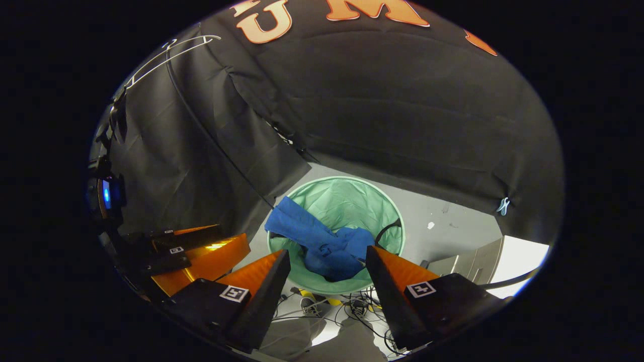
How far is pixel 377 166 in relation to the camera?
0.837 meters

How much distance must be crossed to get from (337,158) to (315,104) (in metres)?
0.375

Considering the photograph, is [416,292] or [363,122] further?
[363,122]

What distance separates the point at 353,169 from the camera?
3.016 feet

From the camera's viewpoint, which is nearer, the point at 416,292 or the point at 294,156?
the point at 416,292

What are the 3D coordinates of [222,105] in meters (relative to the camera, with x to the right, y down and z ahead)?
(-0.554, -0.494, 0.652)

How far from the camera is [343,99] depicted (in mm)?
583

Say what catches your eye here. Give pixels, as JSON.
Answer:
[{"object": "bare white hanger", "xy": [171, 51]}, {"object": "hamper", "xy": [352, 196]}]

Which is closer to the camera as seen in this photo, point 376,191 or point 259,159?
point 376,191

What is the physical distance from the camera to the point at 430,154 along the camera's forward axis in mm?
611

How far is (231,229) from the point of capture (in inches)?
39.03

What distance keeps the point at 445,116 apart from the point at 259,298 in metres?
0.730

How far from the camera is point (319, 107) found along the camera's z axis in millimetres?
665

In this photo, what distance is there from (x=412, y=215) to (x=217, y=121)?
4.036 feet

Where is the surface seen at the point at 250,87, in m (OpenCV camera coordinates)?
(-0.408, -0.624, 0.682)

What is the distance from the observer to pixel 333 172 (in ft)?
3.165

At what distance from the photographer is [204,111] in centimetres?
59.9

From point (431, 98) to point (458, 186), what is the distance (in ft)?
1.876
